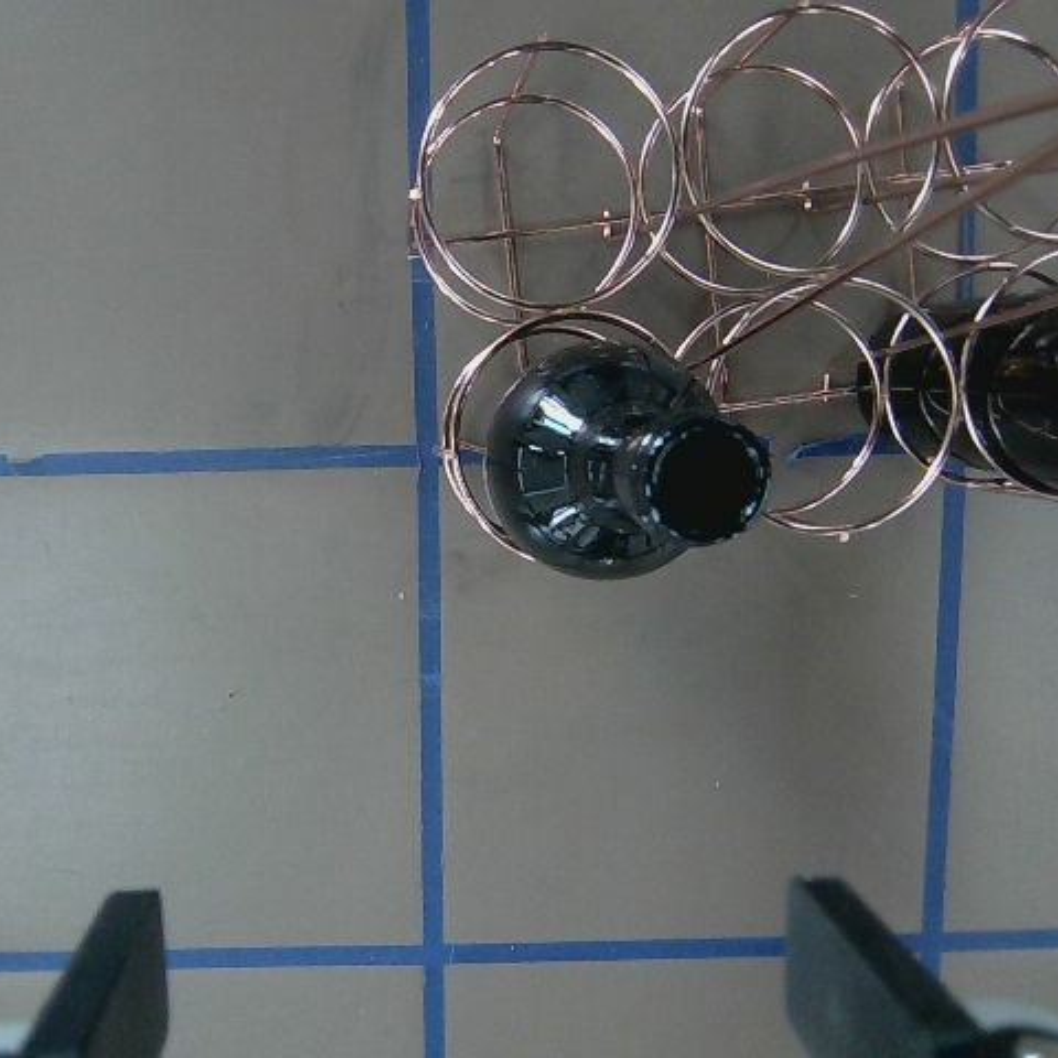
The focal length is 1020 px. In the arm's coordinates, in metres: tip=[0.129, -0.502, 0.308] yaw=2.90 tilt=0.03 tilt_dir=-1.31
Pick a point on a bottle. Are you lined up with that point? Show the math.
Bottle: pixel (616, 463)
Where the gripper would land: (432, 612)
Gap right in the image ~ 0.040 m
Gap up in the image ~ 0.069 m
Image right, in the arm's axes = (cos(yaw), sin(yaw)) = (cos(2.90), sin(2.90)) = (-0.971, 0.239)
Image up, in the arm's axes = (-sin(yaw), cos(yaw)) = (-0.239, -0.971)
Move = gap right * image right + gap up * image up = 0.040 * (-0.971, 0.239) + 0.069 * (-0.239, -0.971) = (-0.055, -0.057) m
New position = tip + move = (0.129, -0.502) + (-0.055, -0.057) = (0.074, -0.559) m
Length of the move = sqrt((-0.055)**2 + (-0.057)**2) = 0.079 m
Lined up (within 0.02 m)? 0.079 >= 0.02, so no
